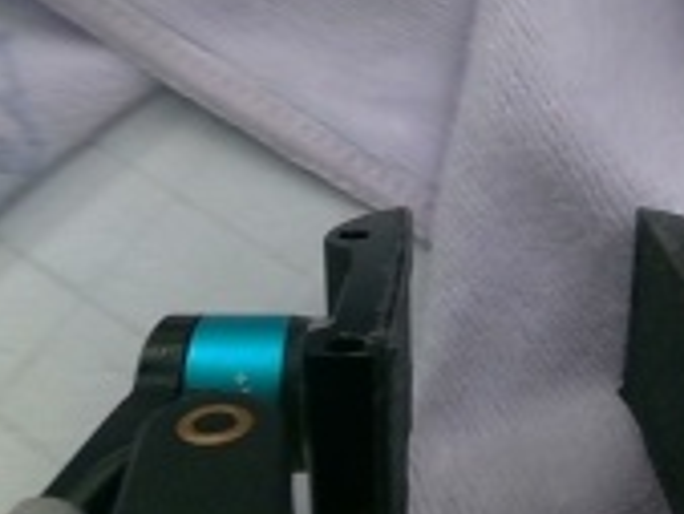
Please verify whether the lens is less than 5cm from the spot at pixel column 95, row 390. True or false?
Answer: false
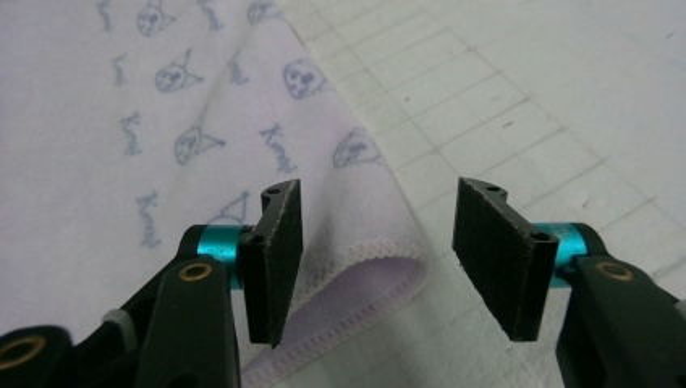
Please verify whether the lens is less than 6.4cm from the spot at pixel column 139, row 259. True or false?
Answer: false
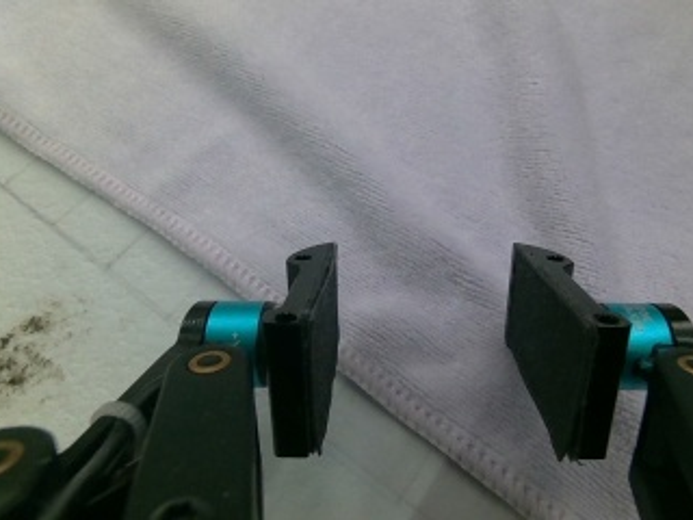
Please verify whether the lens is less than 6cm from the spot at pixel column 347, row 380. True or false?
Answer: false
